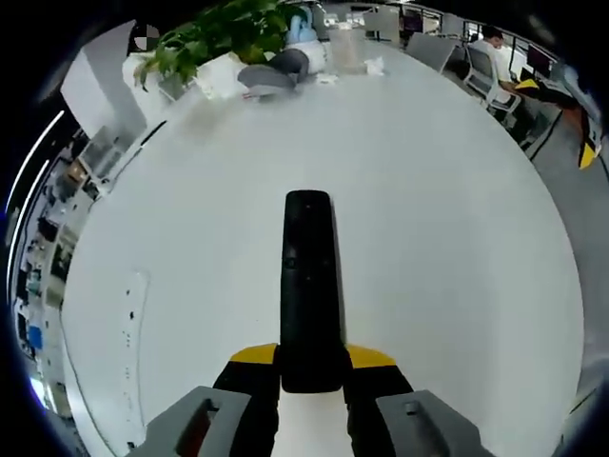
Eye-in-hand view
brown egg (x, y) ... Brown egg not found.
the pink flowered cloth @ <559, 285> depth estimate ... Not found.
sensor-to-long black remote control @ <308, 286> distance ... 122 mm.
